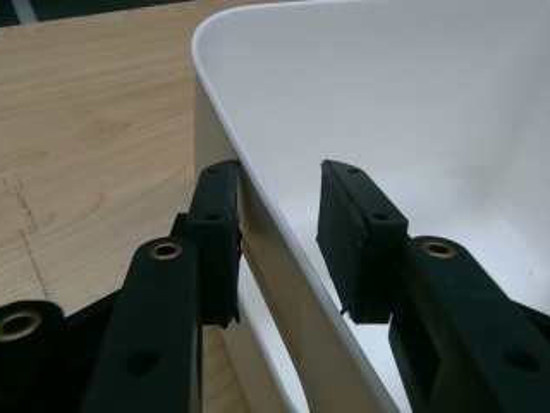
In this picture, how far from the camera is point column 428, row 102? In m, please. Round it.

0.26 m

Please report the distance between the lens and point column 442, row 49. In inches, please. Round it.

9 in

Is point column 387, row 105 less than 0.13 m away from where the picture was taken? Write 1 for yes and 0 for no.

0

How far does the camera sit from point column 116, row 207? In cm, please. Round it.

25 cm

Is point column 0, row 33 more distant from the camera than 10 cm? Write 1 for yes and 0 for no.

1

